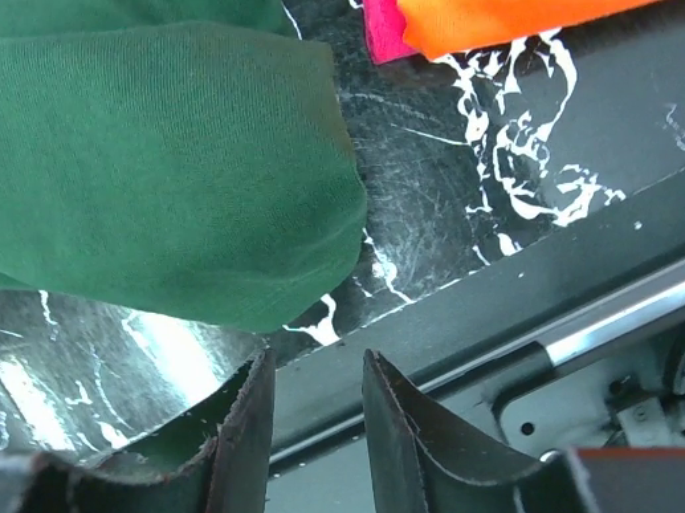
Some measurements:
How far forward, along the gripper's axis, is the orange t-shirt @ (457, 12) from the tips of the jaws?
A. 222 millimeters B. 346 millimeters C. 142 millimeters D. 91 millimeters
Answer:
D
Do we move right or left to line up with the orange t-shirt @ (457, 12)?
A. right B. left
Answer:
A
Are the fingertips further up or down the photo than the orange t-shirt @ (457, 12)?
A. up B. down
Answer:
B
